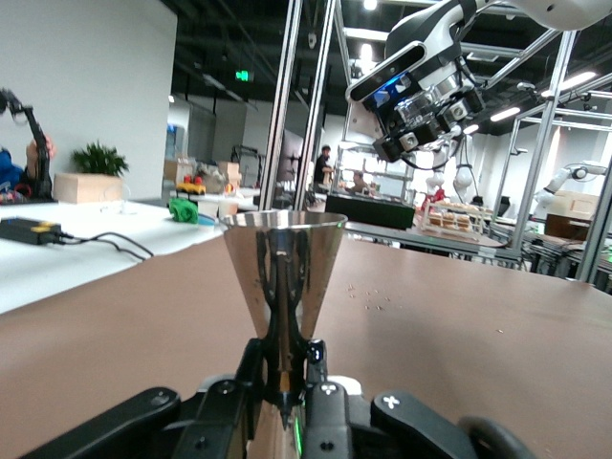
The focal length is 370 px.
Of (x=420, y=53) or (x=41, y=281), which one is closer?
(x=420, y=53)

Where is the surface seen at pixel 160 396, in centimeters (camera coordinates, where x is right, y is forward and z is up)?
(-4.5, 11.1, -4.9)

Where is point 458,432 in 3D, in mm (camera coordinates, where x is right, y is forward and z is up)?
(40, 97, -53)

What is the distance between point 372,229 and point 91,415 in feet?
5.76

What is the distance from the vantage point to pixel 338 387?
11.9 cm

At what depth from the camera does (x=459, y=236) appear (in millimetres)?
2130

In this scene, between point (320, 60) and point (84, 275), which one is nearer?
point (84, 275)

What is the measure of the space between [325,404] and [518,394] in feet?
1.46

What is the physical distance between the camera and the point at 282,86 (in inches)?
52.40

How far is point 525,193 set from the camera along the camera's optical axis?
6.136 ft

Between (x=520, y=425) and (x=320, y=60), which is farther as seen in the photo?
(x=320, y=60)

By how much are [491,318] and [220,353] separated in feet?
1.79

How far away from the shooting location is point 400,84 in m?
0.43

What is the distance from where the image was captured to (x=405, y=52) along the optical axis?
1.350ft

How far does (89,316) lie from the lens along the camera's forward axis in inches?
18.34

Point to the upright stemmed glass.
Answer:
[284,272]

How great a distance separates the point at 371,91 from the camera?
0.44 meters

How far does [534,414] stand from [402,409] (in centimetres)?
40.6
